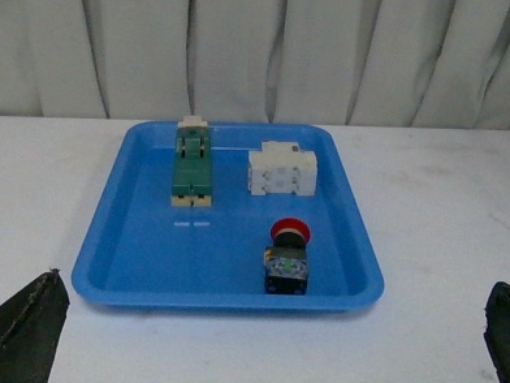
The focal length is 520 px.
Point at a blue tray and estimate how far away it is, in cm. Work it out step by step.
Position in the image: (150, 254)
Edge pixels: (93, 215), (360, 218)
Span in pixels = sqrt((360 - 93)^2 + (218 - 215)^2) = 267 px
True span: about 26.2 cm
Depth = focal length * true span / span in pixels = 520 * 26.2 / 267 = 51.0 cm
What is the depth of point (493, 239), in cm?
54.0
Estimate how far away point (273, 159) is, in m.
0.59
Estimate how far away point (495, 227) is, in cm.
55.8
